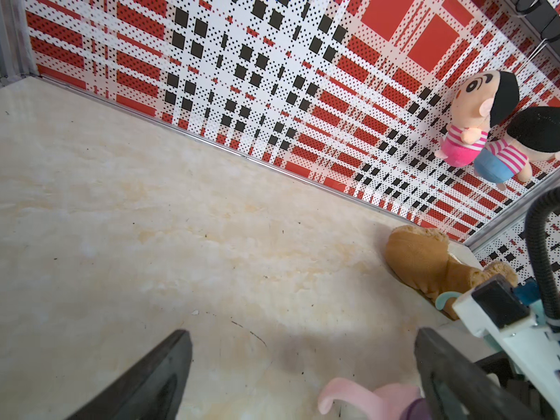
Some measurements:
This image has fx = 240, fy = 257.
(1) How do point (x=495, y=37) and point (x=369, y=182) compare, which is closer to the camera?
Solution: Point (x=495, y=37).
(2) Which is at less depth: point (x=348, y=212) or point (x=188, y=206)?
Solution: Point (x=188, y=206).
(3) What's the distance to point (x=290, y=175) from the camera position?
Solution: 59.3 cm.
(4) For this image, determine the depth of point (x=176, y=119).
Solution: 52.1 cm.
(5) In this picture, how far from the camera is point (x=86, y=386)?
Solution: 20.0 cm.
